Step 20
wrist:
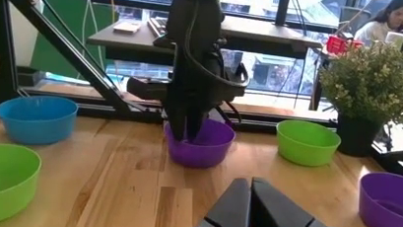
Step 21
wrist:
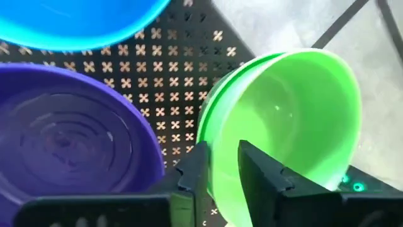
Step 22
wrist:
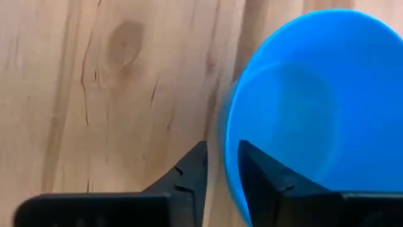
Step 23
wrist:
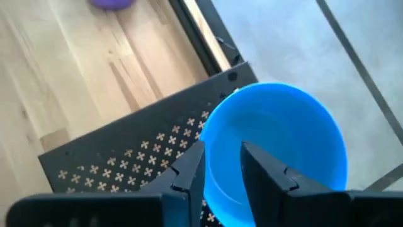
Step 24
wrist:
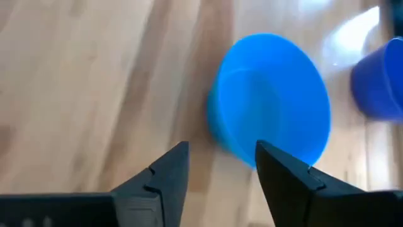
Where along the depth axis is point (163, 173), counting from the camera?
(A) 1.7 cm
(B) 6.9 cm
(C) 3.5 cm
B
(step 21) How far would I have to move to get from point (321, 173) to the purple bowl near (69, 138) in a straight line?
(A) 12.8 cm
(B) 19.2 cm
B
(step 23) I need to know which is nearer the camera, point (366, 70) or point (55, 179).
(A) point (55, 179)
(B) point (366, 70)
A
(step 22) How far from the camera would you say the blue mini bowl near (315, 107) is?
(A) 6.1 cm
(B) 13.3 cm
B
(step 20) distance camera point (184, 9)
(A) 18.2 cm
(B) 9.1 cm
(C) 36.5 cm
C
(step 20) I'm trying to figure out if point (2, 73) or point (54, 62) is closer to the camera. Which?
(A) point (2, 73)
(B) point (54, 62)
A
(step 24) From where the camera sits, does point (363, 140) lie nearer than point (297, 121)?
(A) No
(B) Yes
A
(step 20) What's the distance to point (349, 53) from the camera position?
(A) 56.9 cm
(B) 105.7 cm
A
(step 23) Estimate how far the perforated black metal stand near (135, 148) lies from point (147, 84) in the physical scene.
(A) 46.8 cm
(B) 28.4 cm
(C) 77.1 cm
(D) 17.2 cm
D
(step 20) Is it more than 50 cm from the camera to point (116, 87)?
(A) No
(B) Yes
B
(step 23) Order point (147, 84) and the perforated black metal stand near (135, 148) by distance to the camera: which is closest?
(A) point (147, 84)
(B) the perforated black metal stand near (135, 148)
B
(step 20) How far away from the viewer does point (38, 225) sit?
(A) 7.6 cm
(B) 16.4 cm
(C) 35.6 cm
C
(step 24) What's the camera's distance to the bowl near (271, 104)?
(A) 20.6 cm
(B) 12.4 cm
A
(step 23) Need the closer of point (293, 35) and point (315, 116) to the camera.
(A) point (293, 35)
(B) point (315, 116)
B
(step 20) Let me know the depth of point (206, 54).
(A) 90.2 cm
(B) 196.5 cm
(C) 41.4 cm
C
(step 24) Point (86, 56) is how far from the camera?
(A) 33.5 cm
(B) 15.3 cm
B
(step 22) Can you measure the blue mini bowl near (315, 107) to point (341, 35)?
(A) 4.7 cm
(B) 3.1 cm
A
